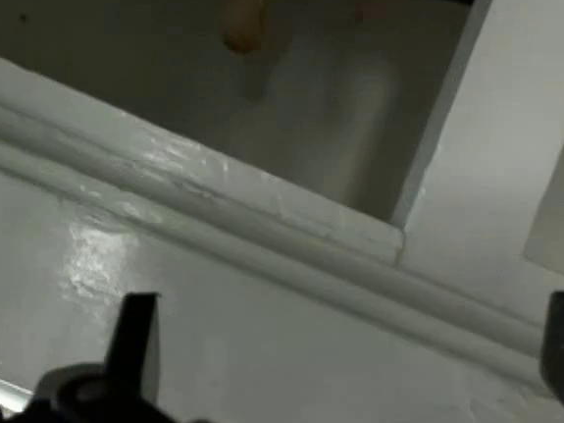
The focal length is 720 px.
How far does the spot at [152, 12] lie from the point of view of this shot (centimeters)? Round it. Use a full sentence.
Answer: The distance from the camera to the spot at [152, 12] is 68 centimeters.
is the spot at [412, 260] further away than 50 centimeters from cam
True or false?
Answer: False
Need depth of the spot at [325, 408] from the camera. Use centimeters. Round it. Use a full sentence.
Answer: In camera coordinates, the spot at [325, 408] has a depth of 24 centimeters.
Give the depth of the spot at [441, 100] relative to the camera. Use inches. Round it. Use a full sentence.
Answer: Measured from the camera, the spot at [441, 100] is 12 inches away.
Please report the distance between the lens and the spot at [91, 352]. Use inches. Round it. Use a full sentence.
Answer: The spot at [91, 352] appears at a camera distance of 9 inches.
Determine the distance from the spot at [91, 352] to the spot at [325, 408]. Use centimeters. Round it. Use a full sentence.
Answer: From the spot at [91, 352] to the spot at [325, 408] it is 8 centimeters.
